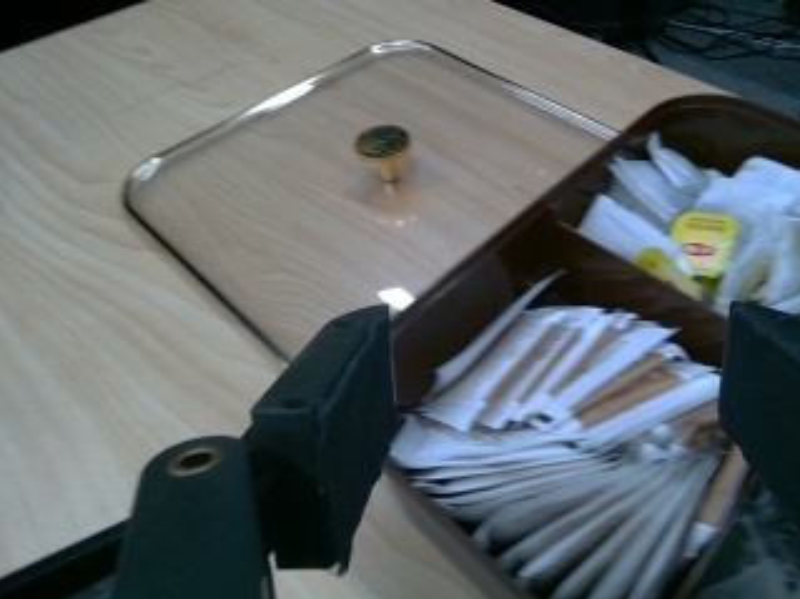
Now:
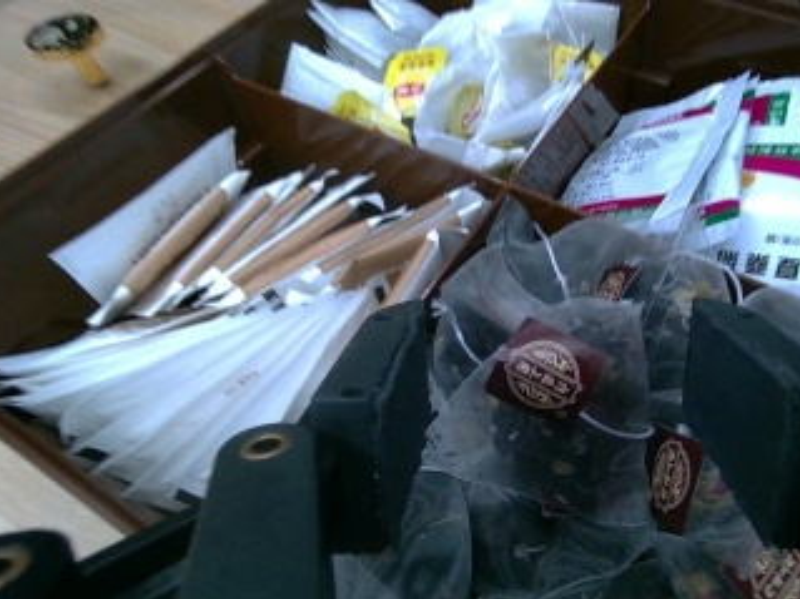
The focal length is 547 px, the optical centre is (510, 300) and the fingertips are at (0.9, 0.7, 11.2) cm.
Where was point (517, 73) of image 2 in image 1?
out of view
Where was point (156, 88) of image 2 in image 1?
[507, 232]
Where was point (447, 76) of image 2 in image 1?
[748, 253]
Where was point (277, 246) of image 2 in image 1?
[605, 386]
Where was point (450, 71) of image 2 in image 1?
[749, 248]
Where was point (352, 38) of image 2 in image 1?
[648, 195]
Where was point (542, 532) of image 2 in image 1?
out of view
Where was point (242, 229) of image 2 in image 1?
[562, 358]
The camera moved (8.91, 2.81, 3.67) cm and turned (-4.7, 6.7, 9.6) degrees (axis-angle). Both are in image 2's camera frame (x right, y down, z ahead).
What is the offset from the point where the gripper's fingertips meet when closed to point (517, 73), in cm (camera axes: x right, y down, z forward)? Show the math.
Match in image 1: out of view, so can't triangulate
Depth ≈ 20.9 cm
Right of the camera = (x - centre x) * depth / focal length = (517 - 510) * 20.9 / 547 = 0.3 cm
Down from the camera = (y - centre y) * depth / focal length = (73 - 300) * 20.9 / 547 = -8.7 cm
From the fingertips = (right, down, depth) - fingertips = (0.3, -8.7, 20.9) - (0.9, 0.7, 11.2) = (-0.6, -9.4, 9.7) cm
Between the fingers? no
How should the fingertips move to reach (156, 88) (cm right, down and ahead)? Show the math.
Match in image 1: (507, 232)
Lens distortion: small
Corrected for the turn = (507, 232) rotated by (4.7, -6.7, -9.6) degrees = (427, 192)
Parallax in x = 427 - 156 = 271 px
Pixels from centre = 427 - 510 = -83 px
Depth = (focal length * move right - pixels from centre * move ahead) / parallax = (547 * 8.91 - (-83) * 3.67) / 271 = (4873.77 - (-304.61)) / 271 = 5178.38 / 271 = 19.1 cm
Right of the camera ≈ -12.5 cm
Down from the camera ≈ -7.5 cm
From the fingertips = (right, down, depth) - fingertips = (-12.5, -7.5, 19.1) - (0.9, 0.7, 11.2) = (-13.4, -8.2, 7.9) cm
Between the fingers? no
